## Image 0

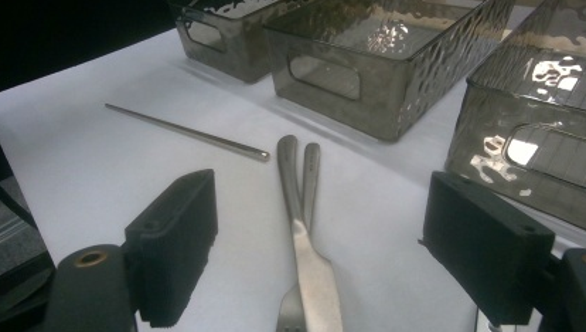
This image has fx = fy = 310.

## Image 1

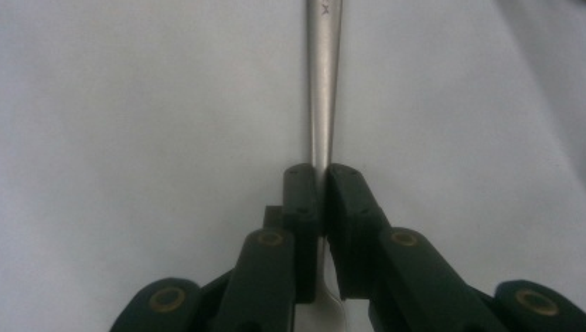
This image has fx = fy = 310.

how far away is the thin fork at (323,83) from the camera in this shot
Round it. 10 cm
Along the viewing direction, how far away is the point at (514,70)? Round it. 11 cm
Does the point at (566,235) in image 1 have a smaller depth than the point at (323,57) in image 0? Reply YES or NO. YES
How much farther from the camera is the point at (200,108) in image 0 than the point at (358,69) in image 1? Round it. 24 cm
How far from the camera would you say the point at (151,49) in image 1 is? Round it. 11 cm
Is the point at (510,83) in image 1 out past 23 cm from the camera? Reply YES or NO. NO
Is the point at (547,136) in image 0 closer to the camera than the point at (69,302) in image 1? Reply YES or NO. NO
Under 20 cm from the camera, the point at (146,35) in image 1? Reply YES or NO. YES
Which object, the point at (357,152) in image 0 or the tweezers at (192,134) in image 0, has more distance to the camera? the tweezers at (192,134) in image 0
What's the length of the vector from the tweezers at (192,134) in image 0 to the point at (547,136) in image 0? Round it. 28 cm
